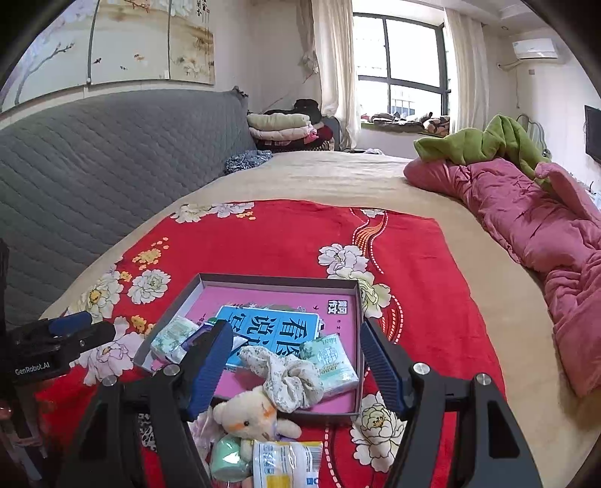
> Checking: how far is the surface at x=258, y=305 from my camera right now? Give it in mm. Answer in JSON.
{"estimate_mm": 380}
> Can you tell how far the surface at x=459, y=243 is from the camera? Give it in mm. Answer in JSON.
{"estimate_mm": 505}
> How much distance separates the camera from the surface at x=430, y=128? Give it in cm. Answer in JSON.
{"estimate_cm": 208.3}
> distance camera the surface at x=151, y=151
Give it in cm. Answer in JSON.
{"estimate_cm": 73.4}
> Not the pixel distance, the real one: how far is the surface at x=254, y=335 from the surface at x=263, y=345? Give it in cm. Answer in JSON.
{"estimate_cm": 2.3}
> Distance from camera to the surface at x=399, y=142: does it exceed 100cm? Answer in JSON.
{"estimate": true}
